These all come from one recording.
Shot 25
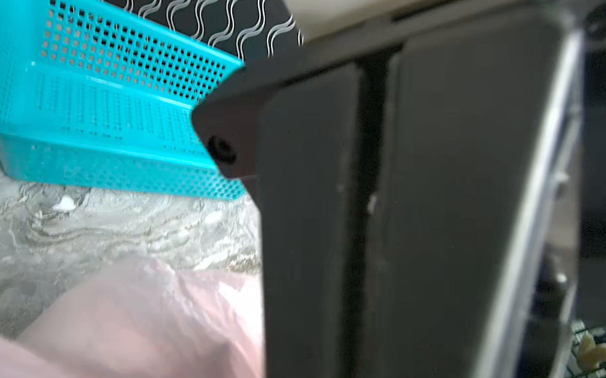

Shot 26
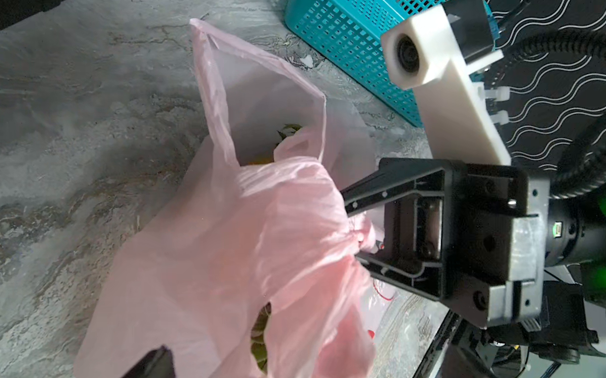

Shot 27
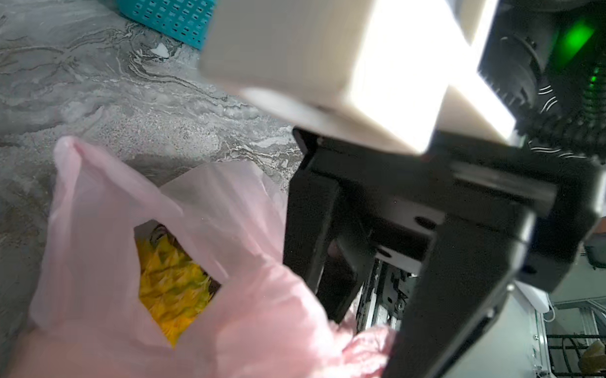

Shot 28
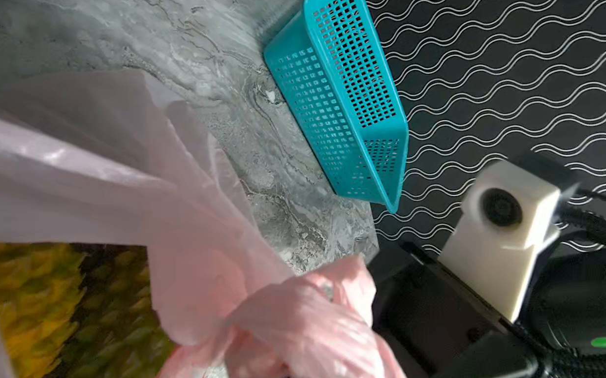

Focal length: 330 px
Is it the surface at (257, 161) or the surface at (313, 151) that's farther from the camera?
The surface at (313, 151).
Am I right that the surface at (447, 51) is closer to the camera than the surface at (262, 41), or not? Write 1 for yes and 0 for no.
0
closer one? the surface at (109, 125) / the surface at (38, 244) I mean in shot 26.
The surface at (38, 244).
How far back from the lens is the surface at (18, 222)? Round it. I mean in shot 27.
10 inches.
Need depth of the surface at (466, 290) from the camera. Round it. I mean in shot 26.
6 inches.
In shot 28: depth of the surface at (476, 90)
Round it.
25 inches.
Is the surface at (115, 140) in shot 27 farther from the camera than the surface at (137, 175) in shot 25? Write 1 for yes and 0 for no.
0
